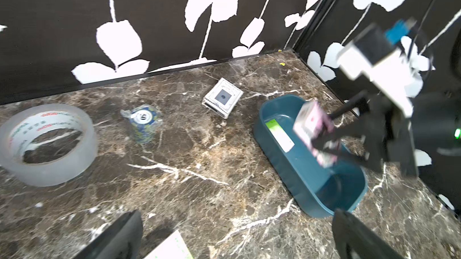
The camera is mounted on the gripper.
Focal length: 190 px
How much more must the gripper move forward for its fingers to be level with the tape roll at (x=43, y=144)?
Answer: 17.0 cm forward.
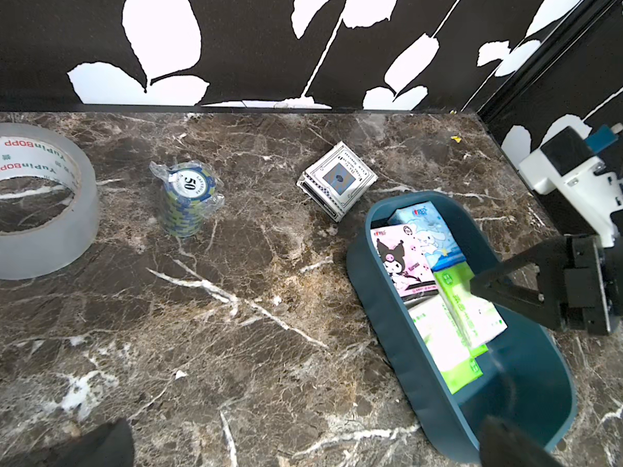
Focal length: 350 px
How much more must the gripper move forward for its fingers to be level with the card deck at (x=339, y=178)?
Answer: 33.8 cm forward.
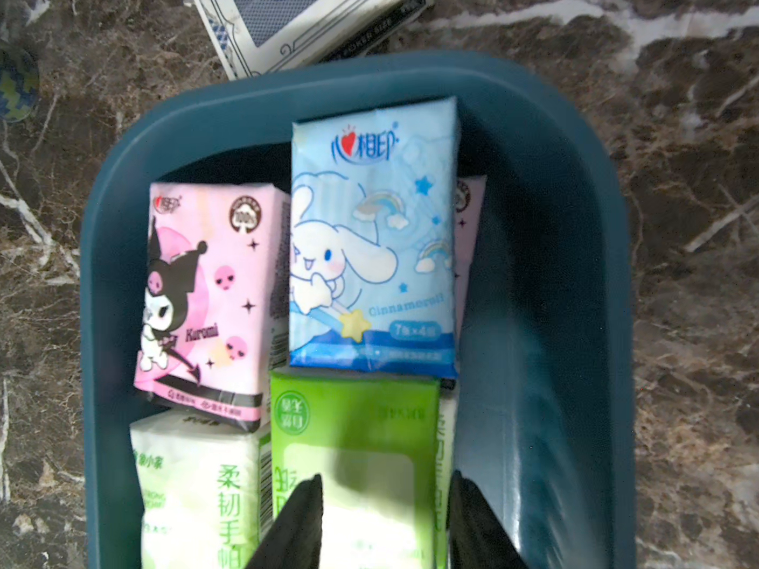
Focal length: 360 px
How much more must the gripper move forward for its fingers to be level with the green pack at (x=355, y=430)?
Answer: 1.5 cm forward.
